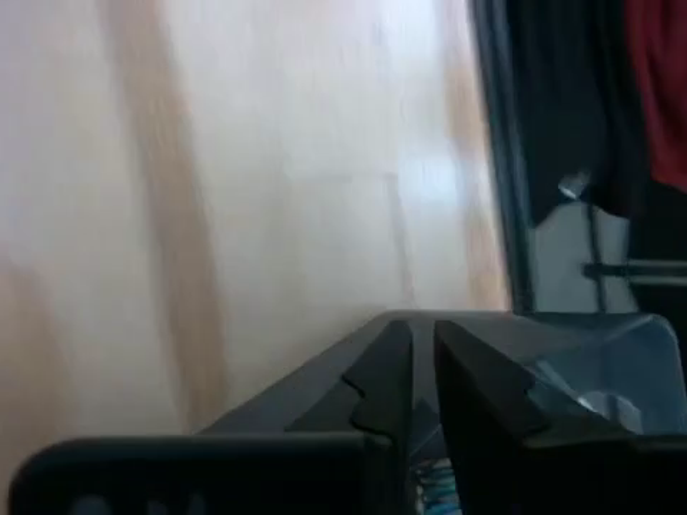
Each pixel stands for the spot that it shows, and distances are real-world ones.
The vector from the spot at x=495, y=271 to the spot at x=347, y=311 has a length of 7.0 centimeters.
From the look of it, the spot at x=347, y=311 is 14.9 centimeters from the camera.
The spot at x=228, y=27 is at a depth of 12.3 centimeters.
